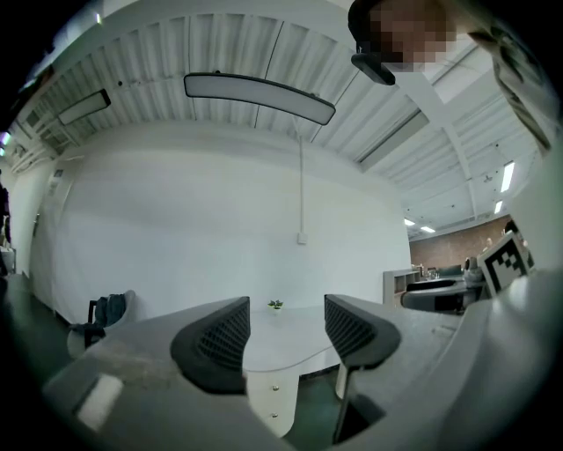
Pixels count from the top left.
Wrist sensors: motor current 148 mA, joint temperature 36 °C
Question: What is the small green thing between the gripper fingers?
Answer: a small plant

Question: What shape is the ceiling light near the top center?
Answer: long rectangle

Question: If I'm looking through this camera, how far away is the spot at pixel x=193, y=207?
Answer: 89.8 centimetres

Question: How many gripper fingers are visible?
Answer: two

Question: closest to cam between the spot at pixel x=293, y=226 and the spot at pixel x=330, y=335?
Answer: The spot at pixel x=330, y=335

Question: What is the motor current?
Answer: 148 mA

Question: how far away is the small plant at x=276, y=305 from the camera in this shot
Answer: 82.6 centimetres

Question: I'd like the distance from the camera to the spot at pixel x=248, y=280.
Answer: 90.3 centimetres

